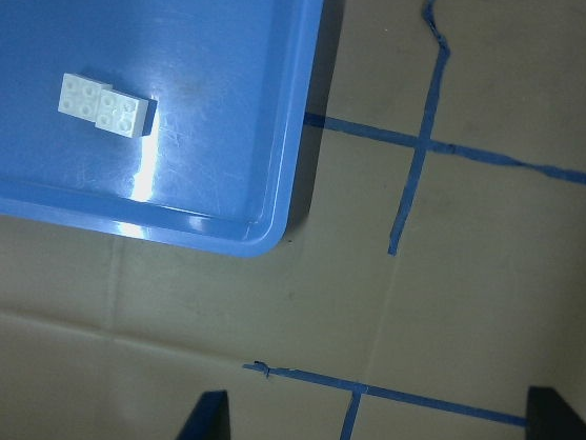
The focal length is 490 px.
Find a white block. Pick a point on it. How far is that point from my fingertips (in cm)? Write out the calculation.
Where the fingertips would meet: pixel (374, 399), depth ≈ 16.0 cm
White block: pixel (80, 92), depth ≈ 39.7 cm
Ahead = object depth − fingertip depth = 39.7 − 16.0 = 23.7 cm
Right of the fingertips ≈ -22.2 cm
Down from the fingertips ≈ -16.4 cm
Total distance = √(ahead² + right² + down²) = √(23.7² + (-22.2)² + (-16.4)²) = 36.4 cm
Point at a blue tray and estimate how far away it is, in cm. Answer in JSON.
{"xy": [216, 44], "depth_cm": 40.3}
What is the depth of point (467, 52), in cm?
39.5
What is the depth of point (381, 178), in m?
0.422
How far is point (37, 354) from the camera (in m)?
0.478
